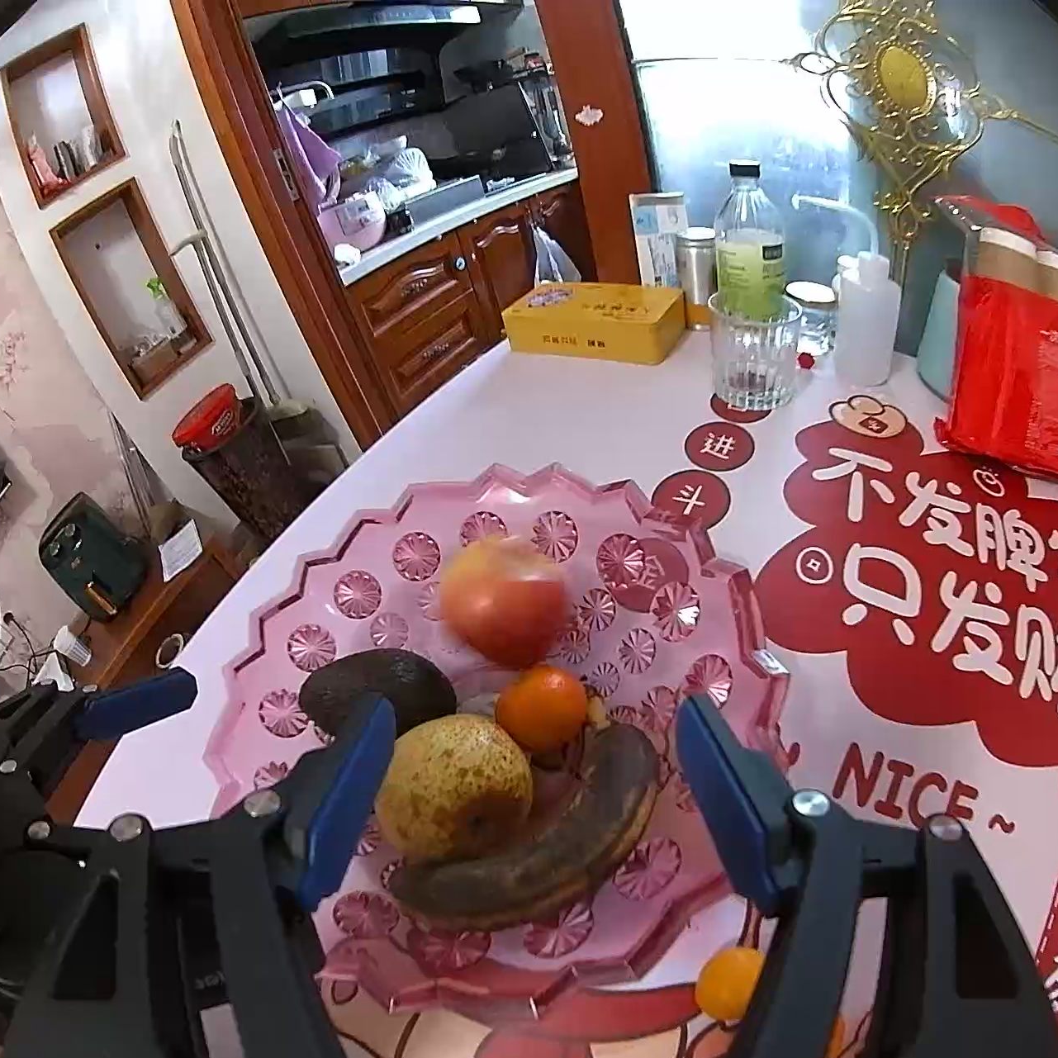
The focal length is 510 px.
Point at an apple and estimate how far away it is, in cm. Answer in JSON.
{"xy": [502, 594], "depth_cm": 24.4}
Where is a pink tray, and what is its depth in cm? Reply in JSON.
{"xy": [667, 624], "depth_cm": 24.2}
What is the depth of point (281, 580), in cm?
38.2
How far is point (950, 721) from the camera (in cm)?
20.1
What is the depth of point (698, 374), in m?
0.442
